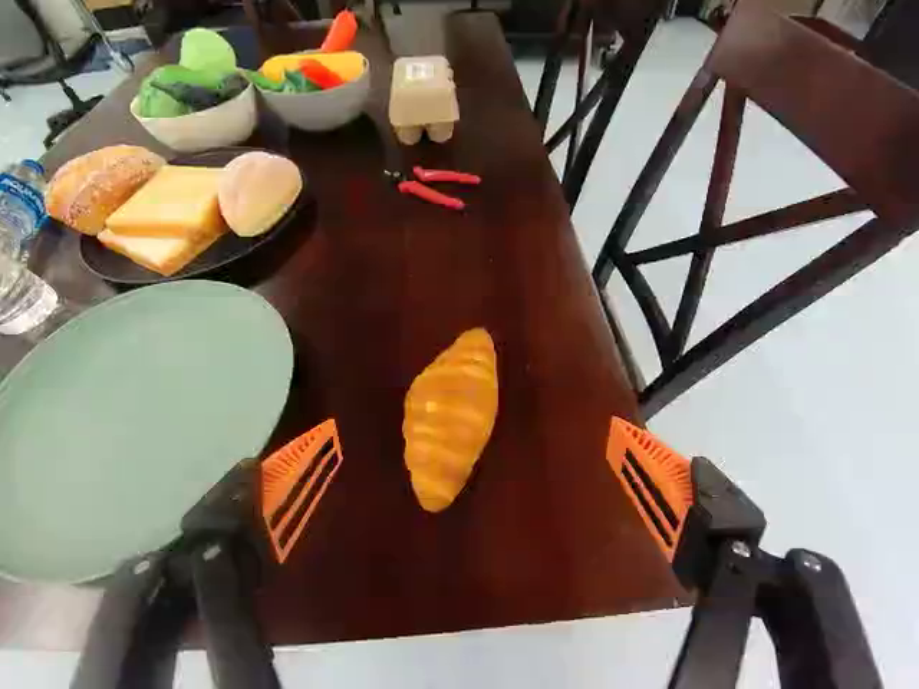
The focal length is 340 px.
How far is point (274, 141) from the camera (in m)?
0.49
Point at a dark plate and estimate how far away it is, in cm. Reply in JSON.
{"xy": [96, 261], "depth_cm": 35.0}
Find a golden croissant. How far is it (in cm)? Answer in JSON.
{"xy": [450, 418], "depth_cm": 22.7}
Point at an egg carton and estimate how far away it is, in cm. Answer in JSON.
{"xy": [422, 94], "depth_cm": 43.6}
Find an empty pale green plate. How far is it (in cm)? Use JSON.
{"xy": [135, 408], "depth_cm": 26.2}
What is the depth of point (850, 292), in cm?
128.2
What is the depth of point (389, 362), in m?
0.30
